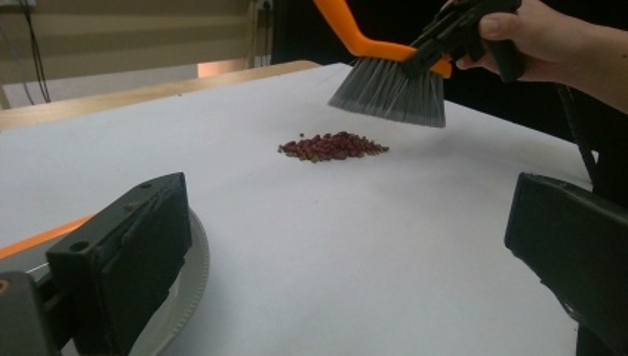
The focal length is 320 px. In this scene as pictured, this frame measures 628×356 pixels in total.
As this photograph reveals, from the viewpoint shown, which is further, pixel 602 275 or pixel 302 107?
pixel 302 107

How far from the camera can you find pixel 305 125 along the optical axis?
43.4 cm

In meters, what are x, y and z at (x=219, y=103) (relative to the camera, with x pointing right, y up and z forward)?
(-0.134, 0.107, 0.459)

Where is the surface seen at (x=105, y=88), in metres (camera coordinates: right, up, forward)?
(-0.922, 0.398, 1.415)

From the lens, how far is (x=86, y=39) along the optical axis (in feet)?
4.225

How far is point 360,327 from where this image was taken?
20.1 cm

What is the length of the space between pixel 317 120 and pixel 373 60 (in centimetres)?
13.3

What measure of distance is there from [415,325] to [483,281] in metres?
0.078

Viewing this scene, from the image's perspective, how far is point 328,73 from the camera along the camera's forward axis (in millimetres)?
653

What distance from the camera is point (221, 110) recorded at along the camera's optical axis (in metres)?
0.438

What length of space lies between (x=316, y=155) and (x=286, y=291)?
18.5cm

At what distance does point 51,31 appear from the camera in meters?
1.200

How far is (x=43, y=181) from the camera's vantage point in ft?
0.892

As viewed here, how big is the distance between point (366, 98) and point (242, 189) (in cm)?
16.2

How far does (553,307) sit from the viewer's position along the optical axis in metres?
0.234

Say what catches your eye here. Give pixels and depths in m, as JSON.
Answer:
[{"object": "brush", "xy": [390, 89], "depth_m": 0.346}]

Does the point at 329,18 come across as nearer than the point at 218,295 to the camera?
No

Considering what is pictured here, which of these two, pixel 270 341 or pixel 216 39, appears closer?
pixel 270 341
